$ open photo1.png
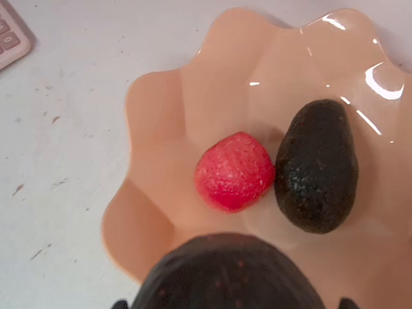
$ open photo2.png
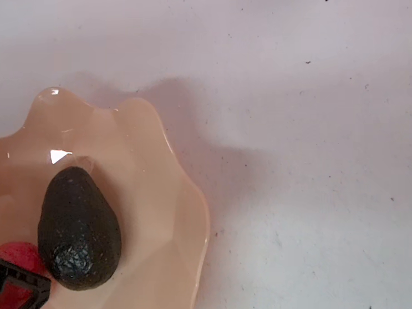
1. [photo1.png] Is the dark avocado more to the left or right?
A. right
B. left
A.
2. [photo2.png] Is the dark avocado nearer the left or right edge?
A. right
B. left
B.
